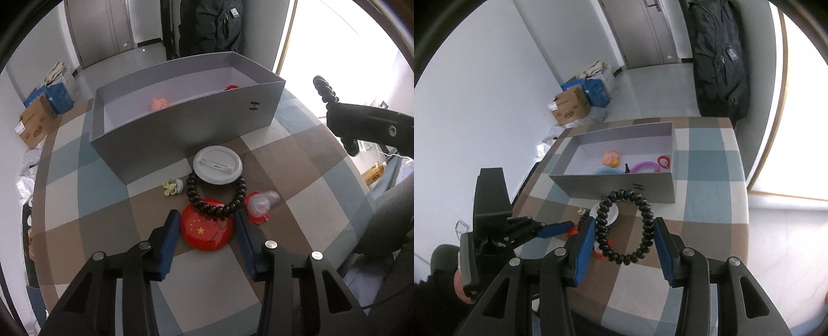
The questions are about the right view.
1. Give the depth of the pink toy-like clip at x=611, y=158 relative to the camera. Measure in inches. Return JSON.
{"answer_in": 10.6}
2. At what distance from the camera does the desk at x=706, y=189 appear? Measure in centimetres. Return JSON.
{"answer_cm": 19.8}
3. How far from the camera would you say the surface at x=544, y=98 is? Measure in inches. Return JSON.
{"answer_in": 41.4}
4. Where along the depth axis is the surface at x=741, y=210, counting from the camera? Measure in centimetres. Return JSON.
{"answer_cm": 16.0}
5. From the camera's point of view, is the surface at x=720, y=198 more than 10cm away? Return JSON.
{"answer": true}
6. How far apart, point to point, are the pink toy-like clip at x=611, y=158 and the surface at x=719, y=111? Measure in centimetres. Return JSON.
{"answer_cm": 36.4}
